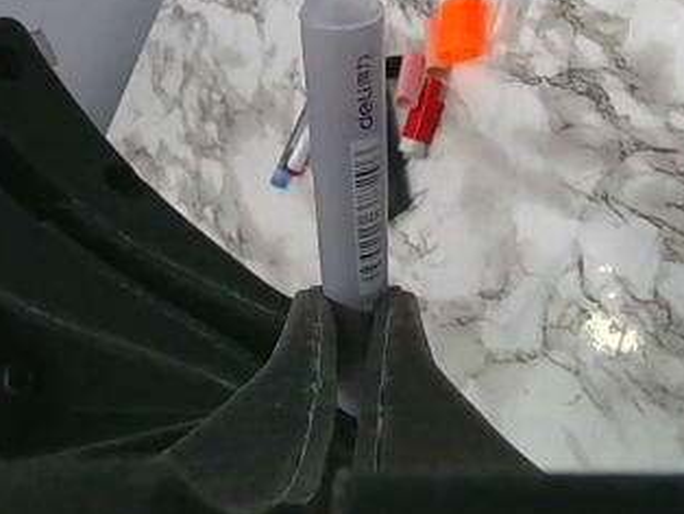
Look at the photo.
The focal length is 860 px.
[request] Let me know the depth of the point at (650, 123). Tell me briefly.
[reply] Depth: 13.4 inches.
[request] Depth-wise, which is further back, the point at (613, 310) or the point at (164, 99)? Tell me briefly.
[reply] The point at (164, 99) is the more distant one.
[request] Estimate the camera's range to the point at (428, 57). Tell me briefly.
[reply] 17.3 inches or so.
